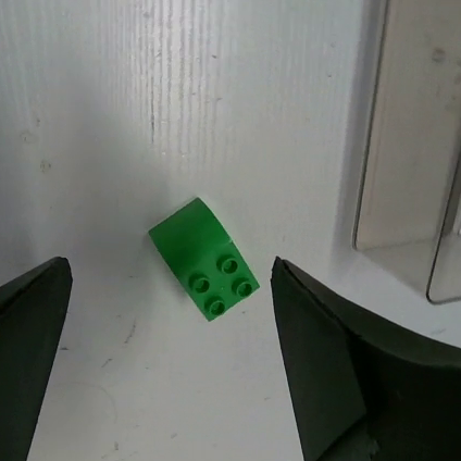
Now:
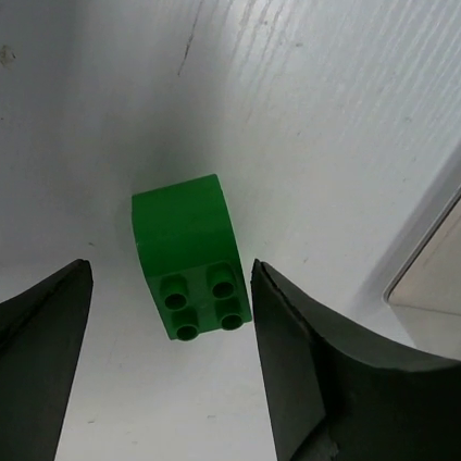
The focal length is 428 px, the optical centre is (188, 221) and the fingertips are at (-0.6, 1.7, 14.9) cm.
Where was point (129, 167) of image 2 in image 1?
[141, 212]
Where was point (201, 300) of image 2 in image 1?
[219, 280]
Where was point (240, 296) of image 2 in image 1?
[245, 269]
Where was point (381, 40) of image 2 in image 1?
[267, 79]
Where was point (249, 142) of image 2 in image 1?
[212, 169]
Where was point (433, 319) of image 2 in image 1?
[397, 252]
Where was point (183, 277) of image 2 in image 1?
[202, 272]
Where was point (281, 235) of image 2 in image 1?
[259, 226]
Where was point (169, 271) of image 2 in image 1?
[191, 265]
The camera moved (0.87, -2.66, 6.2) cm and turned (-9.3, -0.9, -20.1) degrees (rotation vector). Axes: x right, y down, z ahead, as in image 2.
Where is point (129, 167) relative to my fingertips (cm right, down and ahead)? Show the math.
In image 1: (141, 212)
Lens distortion: small
With the camera's turn undone = (141, 212) rotated by (9.3, 0.9, 20.1) degrees = (165, 128)
Shift in y = 128 - 167 = -39 px
Pixels from centre = 128 - 221 = -93 px
Depth = (focal length * move down - pixels from centre * move ahead) / shift = (428 * (-2.66) - (-93) * 6.2) / (-39) = (-1138.48 - (-576.6)) / (-39) = -561.88 / (-39) = 14.4 cm
Right of the camera = (x - centre x) * depth / focal length = (129 - 188) * 14.4 / 428 = -2.0 cm
Down from the camera = (y - centre y) * depth / focal length = (167 - 221) * 14.4 / 428 = -1.8 cm
From the fingertips = (right, down, depth) - fingertips = (-2.0, -1.8, 14.4) - (-0.6, 1.7, 14.9) = (-1.4, -3.5, -0.5) cm
Between the fingers? no
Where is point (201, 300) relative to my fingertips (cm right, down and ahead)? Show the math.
In image 1: (219, 280)
Lens distortion: small
With the camera's turn undone = (219, 280) rotated by (9.3, 0.9, 20.1) degrees = (215, 220)
Shift in y = 220 - 300 = -80 px
Pixels from centre = 220 - 221 = -1 px
Depth = (focal length * move down - pixels from centre * move ahead) / shift = (428 * (-2.66) - (-1) * 6.2) / (-80) = (-1138.48 - (-6.2)) / (-80) = -1132.28 / (-80) = 14.2 cm
Right of the camera = (x - centre x) * depth / focal length = (201 - 188) * 14.2 / 428 = 0.4 cm
Down from the camera = (y - centre y) * depth / focal length = (300 - 221) * 14.2 / 428 = 2.6 cm
From the fingertips = (right, down, depth) - fingertips = (0.4, 2.6, 14.2) - (-0.6, 1.7, 14.9) = (1.0, 0.9, -0.7) cm
Between the fingers? yes
